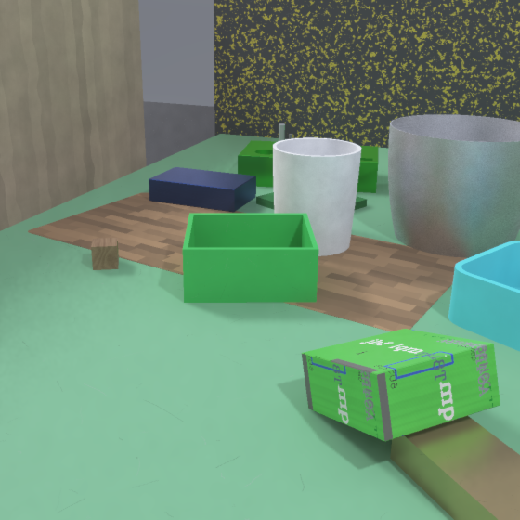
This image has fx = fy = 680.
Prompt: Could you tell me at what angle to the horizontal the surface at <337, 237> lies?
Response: 86 degrees.

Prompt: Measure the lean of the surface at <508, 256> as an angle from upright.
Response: 0 degrees.

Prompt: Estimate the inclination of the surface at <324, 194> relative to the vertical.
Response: 3 degrees.

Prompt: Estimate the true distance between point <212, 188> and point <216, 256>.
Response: 27.8 centimetres.

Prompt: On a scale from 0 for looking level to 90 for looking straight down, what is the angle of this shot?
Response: 21 degrees.

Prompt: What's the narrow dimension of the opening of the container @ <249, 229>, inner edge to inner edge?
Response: 9.4 centimetres.

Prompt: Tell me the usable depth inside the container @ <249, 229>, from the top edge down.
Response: 4.6 centimetres.

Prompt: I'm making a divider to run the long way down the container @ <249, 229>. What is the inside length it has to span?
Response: 10.8 centimetres.

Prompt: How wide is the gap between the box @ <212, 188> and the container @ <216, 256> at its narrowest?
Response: 16.2 centimetres.

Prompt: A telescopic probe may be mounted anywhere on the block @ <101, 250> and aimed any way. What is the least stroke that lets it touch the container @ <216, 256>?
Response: 7.0 centimetres.

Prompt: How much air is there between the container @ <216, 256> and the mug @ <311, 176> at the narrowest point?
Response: 1.0 centimetres.

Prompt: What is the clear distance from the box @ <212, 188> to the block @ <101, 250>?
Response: 19.5 centimetres.

